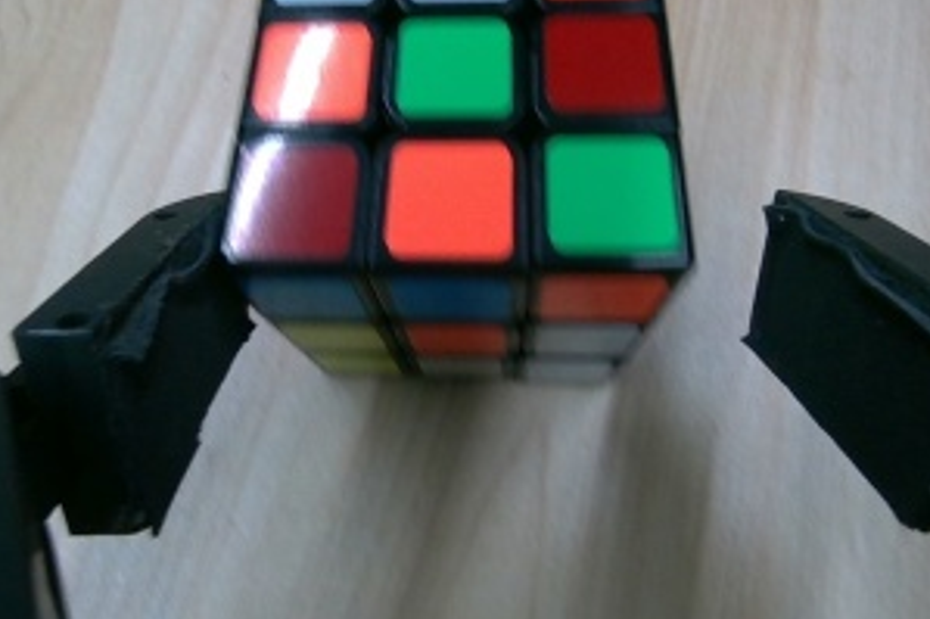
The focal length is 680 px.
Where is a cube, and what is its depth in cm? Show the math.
Position in the image: (455, 141)
Endpoints: (237, 147), (676, 147)
Size in pixels = 676 - 237 = 439 px
Actual size ≈ 5.2 cm
Distance from the camera = focal length · actual size / size in pixels = 680 · 5.2 / 439 = 8.1 cm
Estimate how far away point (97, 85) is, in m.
0.16
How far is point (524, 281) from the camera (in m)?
0.08
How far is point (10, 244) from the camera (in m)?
0.15
